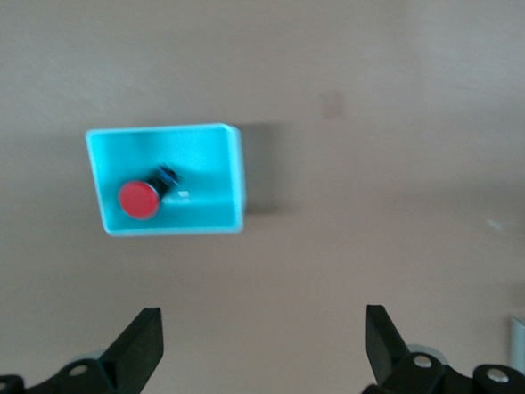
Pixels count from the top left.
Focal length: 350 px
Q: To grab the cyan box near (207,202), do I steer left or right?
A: left
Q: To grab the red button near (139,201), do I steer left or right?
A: left
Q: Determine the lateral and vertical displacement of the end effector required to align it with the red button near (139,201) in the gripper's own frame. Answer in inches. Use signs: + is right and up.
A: (-5.4, 1.1)
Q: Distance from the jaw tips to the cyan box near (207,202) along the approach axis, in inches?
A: 10.1
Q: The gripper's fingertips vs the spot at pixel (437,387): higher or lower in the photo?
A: higher
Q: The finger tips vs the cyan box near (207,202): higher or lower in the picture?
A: lower
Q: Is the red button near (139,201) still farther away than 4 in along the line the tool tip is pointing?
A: yes
